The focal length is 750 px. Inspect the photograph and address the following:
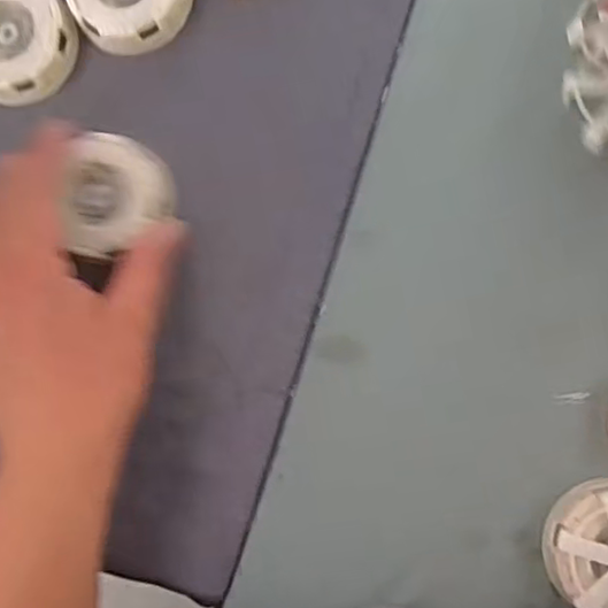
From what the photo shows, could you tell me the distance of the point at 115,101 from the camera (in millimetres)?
381

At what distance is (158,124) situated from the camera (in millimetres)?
378

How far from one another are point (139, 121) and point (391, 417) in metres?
0.197

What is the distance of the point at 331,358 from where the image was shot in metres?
0.379

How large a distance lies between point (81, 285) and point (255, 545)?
0.505 feet

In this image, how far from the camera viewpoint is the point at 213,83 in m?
0.384

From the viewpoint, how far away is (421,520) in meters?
0.370

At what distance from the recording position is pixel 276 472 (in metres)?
0.374

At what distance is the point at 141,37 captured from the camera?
14.65 inches

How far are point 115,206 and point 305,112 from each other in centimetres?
10.7

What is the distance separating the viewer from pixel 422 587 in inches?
14.31

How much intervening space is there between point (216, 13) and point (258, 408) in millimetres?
205

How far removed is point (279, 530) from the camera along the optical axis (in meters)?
0.371

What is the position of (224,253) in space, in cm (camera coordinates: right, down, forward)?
(-4.0, -2.5, 37.4)

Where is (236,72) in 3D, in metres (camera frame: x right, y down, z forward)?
(-0.036, -0.119, 0.385)

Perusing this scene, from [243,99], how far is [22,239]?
5.25 inches

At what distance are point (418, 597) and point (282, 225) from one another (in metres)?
0.192

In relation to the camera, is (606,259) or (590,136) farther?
(606,259)

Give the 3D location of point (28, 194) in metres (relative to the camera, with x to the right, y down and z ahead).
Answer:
(-0.125, -0.049, 0.334)
